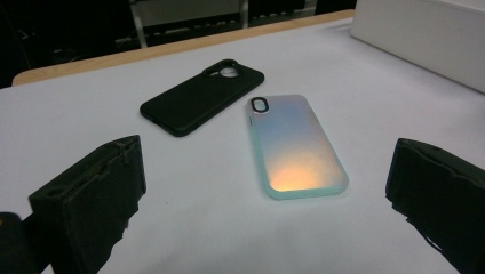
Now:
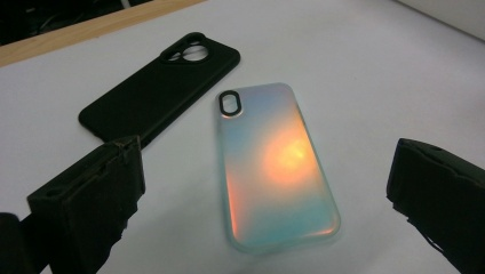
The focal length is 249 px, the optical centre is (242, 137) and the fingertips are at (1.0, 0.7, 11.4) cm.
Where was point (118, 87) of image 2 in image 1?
[171, 90]
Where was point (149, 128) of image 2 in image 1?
[196, 118]
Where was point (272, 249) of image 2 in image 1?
[297, 197]
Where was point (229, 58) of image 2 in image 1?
[256, 77]
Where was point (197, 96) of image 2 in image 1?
[233, 100]
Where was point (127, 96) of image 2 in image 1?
[178, 96]
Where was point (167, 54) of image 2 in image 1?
[208, 71]
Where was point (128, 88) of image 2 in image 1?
[179, 91]
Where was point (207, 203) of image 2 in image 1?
[245, 168]
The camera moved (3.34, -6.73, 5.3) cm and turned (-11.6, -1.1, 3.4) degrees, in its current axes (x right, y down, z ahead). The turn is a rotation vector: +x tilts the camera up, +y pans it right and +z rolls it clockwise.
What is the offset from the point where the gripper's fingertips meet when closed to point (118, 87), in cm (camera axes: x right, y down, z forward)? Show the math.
In image 1: (171, 90)
Lens distortion: small
Without the rotation = (171, 90) rotated by (11.6, 1.1, -3.4) degrees = (168, 40)
Shift in x = 168 − 118 = 50 px
Pixels from centre = 168 − 242 = -74 px
Depth = (focal length × move right − pixels from centre × move ahead) / shift = (249 × 3.34 − (-74) × 5.3) / 50 = (831.66 − (-392.2)) / 50 = 1223.86 / 50 = 24.5 cm
Right of the camera = (x − centre x) × depth / focal length = (118 − 242) × 24.5 / 249 = -12.2 cm
Down from the camera = (y − centre y) × depth / focal length = (87 − 137) × 24.5 / 249 = -4.9 cm
Offset = (right, down, depth) − fingertips = (-12.2, -4.9, 24.5) − (1.0, 0.7, 11.4) = (-13.2, -5.6, 13.1) cm
Between the fingers? no
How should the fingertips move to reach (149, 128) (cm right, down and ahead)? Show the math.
In image 1: (196, 118)
Lens distortion: small
Without the rotation = (196, 118) rotated by (11.6, 1.1, -3.4) degrees = (197, 69)
Shift in y = 69 − 128 = -59 px
Pixels from centre = 69 − 137 = -68 px
Depth = (focal length × move down − pixels from centre × move ahead) / shift = (249 × (-6.73) − (-68) × 5.3) / (-59) = (-1675.77 − (-360.4)) / (-59) = -1315.37 / (-59) = 22.3 cm
Right of the camera = (x − centre x) × depth / focal length = (149 − 242) × 22.3 / 249 = -8.3 cm
Down from the camera = (y − centre y) × depth / focal length = (128 − 137) × 22.3 / 249 = -0.8 cm
Offset = (right, down, depth) − fingertips = (-8.3, -0.8, 22.3) − (1.0, 0.7, 11.4) = (-9.3, -1.5, 10.9) cm
Between the fingers? no
